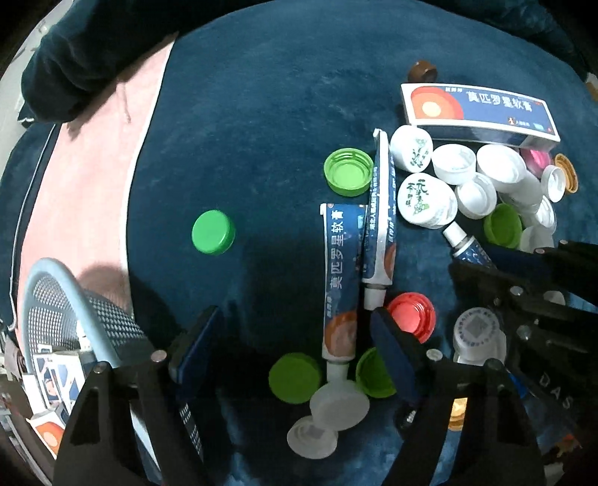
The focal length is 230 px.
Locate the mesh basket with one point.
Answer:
[56,295]

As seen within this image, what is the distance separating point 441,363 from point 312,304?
0.257 ft

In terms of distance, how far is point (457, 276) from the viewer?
110 mm

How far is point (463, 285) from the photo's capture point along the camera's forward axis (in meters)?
0.11

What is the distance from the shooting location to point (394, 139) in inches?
4.52

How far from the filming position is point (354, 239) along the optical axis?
11.9cm

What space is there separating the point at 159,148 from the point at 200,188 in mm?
83

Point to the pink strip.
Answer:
(93,168)

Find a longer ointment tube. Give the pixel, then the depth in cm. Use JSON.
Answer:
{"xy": [338, 283], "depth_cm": 11.4}

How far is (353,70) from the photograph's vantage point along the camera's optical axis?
0.503 ft

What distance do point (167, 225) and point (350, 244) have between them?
5.31 inches

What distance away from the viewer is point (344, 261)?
117 mm

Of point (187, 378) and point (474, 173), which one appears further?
point (474, 173)

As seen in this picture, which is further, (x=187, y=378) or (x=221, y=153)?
(x=221, y=153)

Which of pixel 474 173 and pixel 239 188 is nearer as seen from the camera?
pixel 474 173

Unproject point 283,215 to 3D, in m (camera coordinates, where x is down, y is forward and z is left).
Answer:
(-0.021, 0.141, 0.010)

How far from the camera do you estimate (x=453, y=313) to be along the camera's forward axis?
0.11 m

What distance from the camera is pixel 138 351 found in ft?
0.33

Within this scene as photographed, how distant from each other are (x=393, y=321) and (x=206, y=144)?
183mm

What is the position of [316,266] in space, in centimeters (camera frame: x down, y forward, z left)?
(0.9, 13.1, -0.9)
